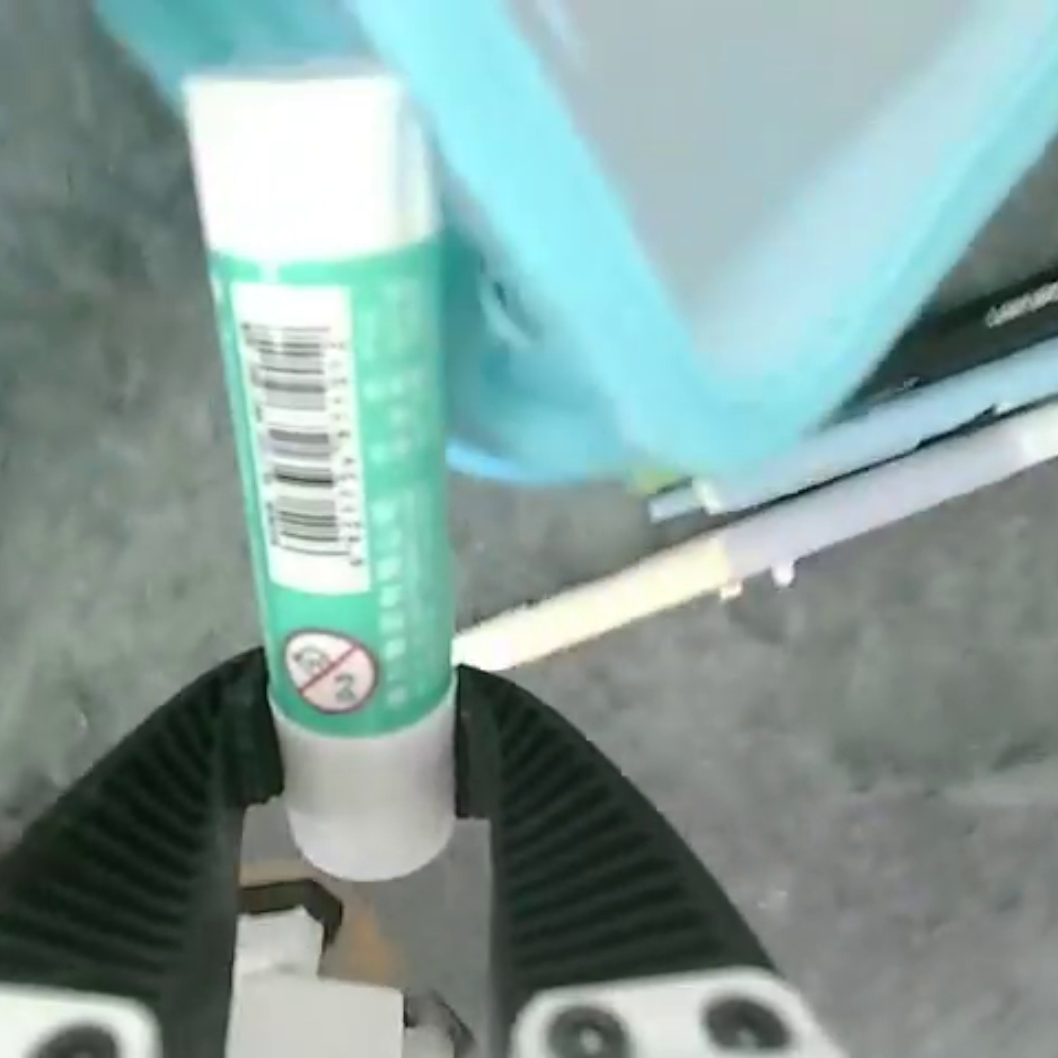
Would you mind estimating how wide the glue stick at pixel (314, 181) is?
Best guess: 0.021 m.
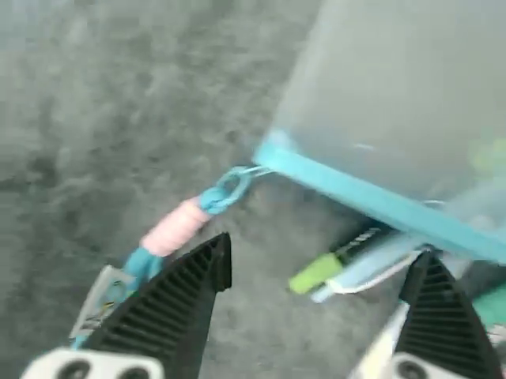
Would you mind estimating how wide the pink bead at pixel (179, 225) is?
Best guess: 0.017 m.
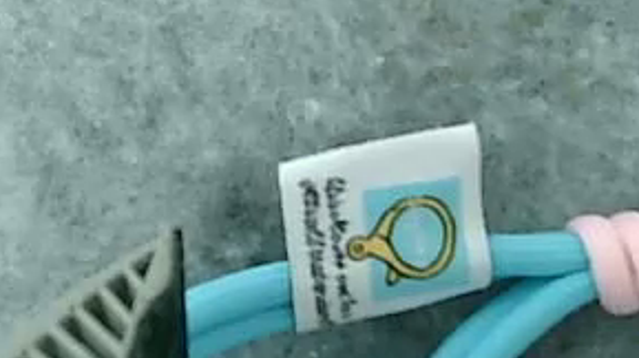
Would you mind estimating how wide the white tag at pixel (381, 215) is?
Best guess: 0.027 m.
